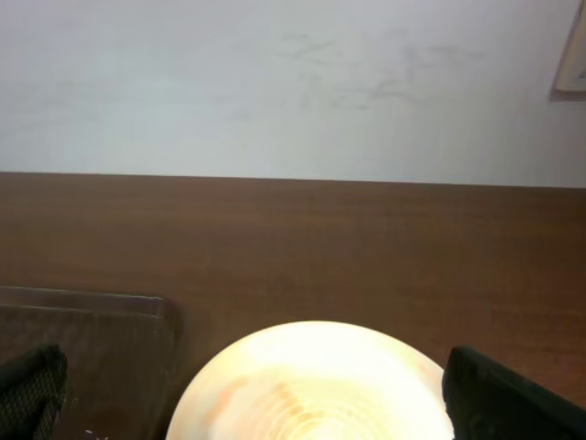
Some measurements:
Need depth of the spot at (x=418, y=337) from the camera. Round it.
34 cm
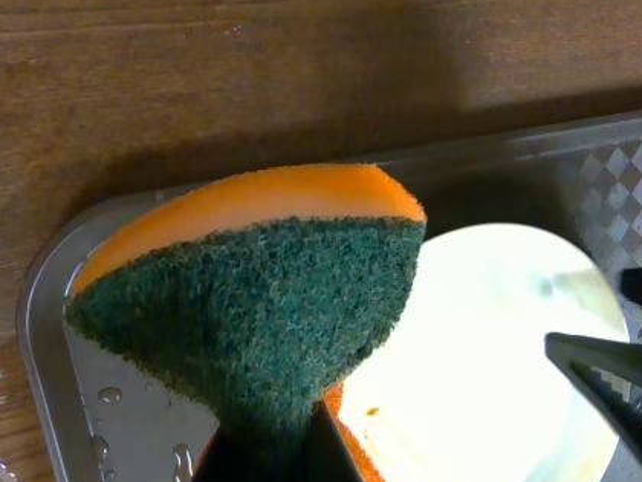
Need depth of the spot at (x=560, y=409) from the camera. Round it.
28 cm
